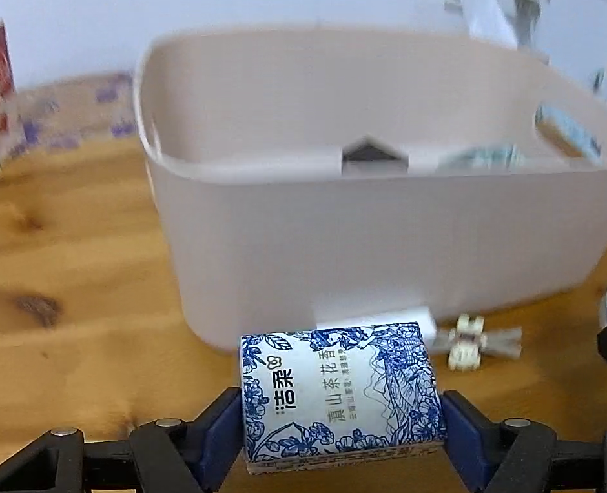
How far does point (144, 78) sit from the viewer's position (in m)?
0.241

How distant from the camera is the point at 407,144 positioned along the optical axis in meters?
0.403

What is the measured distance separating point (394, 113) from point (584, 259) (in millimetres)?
194

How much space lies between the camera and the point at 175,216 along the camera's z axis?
18.3cm

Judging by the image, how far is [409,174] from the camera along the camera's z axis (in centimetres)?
17.2

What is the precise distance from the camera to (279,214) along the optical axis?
6.89 inches

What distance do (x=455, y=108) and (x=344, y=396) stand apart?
1.070ft

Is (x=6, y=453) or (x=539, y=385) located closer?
(x=6, y=453)

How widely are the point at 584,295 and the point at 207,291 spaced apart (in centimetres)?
26.0

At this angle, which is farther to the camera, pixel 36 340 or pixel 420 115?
pixel 420 115

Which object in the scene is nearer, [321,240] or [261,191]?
[261,191]

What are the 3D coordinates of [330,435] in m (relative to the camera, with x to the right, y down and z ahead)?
(0.007, 0.053, 0.127)

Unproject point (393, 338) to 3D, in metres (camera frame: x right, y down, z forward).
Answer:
(0.028, 0.029, 0.147)

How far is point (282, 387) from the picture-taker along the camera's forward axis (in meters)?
0.136

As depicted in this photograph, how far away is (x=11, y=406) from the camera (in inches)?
8.31

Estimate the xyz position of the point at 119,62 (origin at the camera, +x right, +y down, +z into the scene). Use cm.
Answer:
(-24.1, -24.1, 56.4)

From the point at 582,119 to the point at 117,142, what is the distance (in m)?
0.392

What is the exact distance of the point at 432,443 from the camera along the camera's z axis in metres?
0.128

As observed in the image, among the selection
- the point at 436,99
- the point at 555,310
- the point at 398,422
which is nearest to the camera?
the point at 398,422

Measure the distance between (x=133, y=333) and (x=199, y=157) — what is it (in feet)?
0.507

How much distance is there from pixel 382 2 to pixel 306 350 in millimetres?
591

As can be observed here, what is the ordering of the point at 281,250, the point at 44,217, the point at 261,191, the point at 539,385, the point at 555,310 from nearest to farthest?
the point at 261,191, the point at 281,250, the point at 539,385, the point at 555,310, the point at 44,217

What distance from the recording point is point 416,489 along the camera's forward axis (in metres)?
0.195
